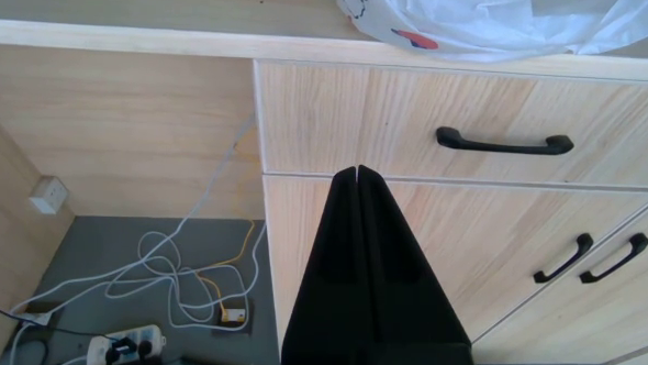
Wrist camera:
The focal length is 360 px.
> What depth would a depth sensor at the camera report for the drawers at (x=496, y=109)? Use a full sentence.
The camera is separated from the drawers at (x=496, y=109) by 29.2 cm.
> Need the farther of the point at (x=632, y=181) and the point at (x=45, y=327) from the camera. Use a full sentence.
Of the two, the point at (x=632, y=181) and the point at (x=45, y=327), the farther is the point at (x=45, y=327).
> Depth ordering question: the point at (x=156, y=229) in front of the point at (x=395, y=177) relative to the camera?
no
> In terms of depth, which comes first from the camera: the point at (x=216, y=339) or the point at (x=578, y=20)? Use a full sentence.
Between the point at (x=216, y=339) and the point at (x=578, y=20), the one that comes first in depth is the point at (x=578, y=20).
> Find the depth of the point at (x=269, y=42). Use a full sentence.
The z-distance from the camera to the point at (x=269, y=42) is 25.3 cm.
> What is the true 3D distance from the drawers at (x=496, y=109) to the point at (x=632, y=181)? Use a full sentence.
The vector from the drawers at (x=496, y=109) to the point at (x=632, y=181) has a length of 19.4 cm.
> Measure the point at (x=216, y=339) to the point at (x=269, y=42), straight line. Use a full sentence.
A string stretched from the point at (x=216, y=339) to the point at (x=269, y=42) would measure 93.8 cm.
